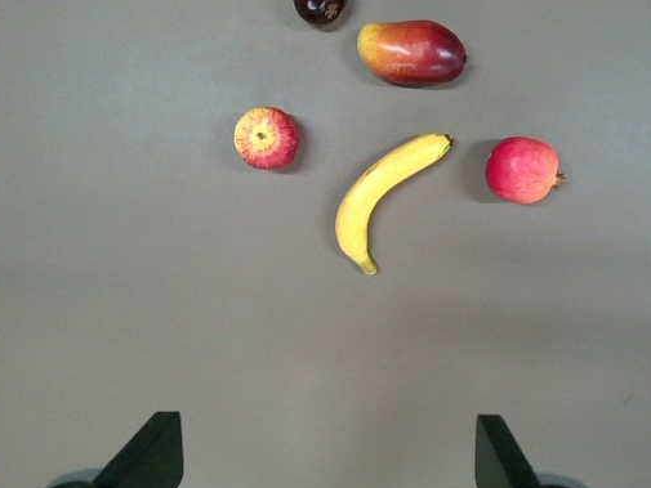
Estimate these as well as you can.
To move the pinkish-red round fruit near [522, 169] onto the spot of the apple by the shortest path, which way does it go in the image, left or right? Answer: left
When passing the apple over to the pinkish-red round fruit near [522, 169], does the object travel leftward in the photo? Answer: no
